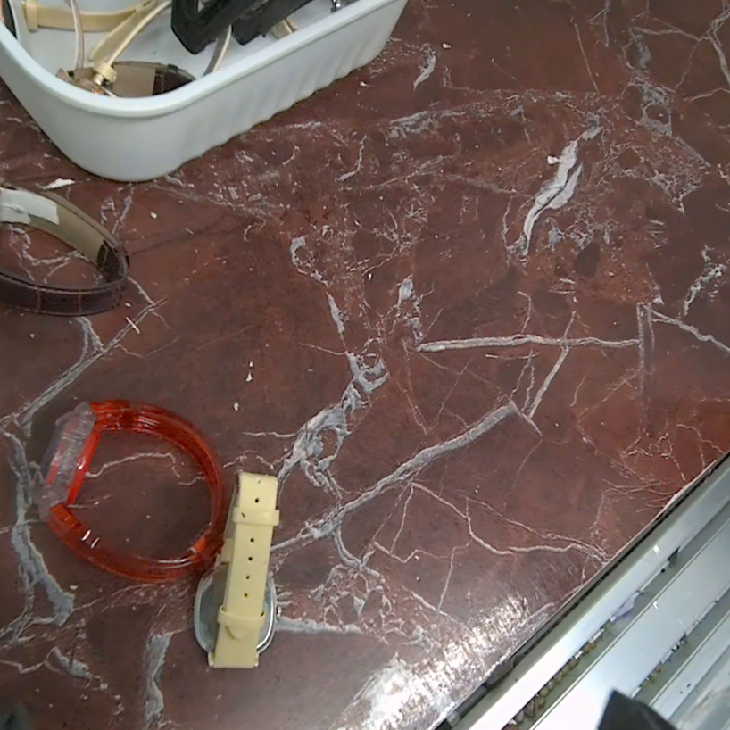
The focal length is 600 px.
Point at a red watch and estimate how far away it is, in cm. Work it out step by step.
Location: (115, 416)
Edge pixels: (121, 574), (150, 404)
Size in the image = √((150 - 121)² + (574 - 404)²) = 172 px
Actual size ≈ 6.6 cm
Distance = focal length · actual size / size in the image = 600 · 6.6 / 172 = 23.0 cm
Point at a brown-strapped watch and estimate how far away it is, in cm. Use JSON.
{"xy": [20, 207], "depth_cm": 27.4}
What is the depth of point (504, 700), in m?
0.272
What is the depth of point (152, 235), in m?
0.302
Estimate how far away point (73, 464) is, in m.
0.223
